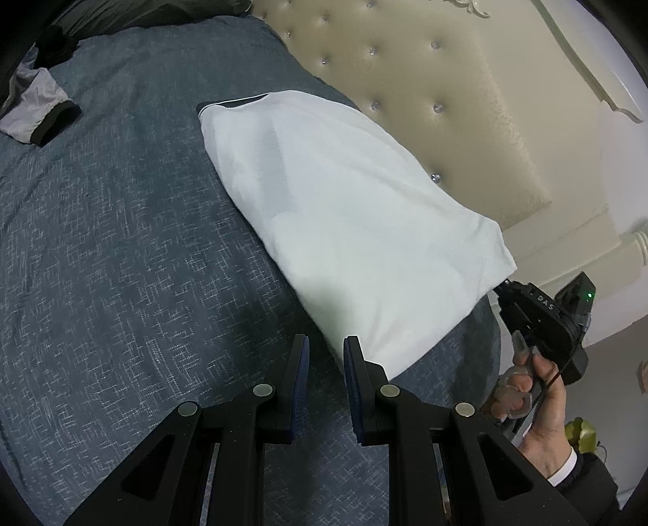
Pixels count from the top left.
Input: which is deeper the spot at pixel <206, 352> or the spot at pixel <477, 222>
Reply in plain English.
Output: The spot at pixel <477, 222>, I'd say.
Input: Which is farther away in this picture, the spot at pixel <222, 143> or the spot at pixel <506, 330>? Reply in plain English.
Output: The spot at pixel <506, 330> is further.
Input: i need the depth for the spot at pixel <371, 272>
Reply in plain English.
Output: About 7.9 inches from the camera.
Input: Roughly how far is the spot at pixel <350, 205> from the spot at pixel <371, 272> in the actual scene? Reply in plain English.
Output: I'd say 2.9 inches.
